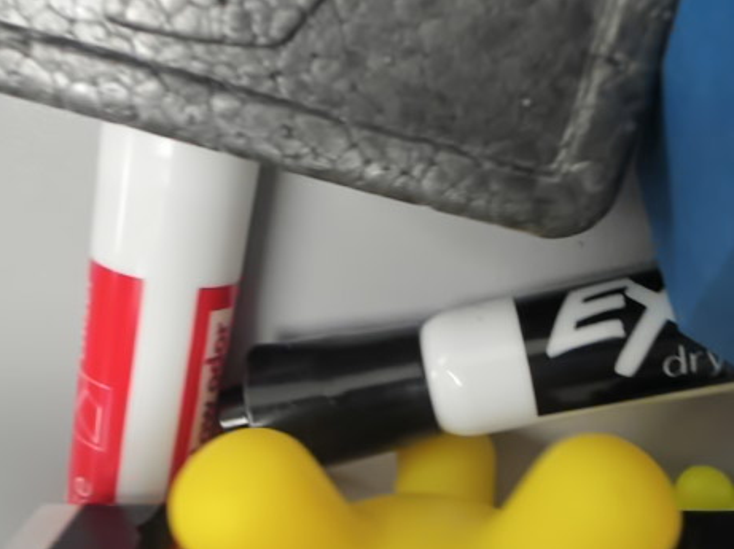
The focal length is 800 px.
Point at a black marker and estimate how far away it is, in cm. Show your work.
Position in the image: (502, 363)
Edges: (466, 307), (490, 432)
Span in pixels = √((490 − 466)² + (432 − 307)²) = 127 px
Physical span ≈ 1.6 cm
Distance = focal length × physical span / span in pixels = 800 × 1.6 / 127 = 10.1 cm
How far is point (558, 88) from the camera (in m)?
0.081
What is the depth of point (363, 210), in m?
0.108
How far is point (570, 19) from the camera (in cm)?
7.9
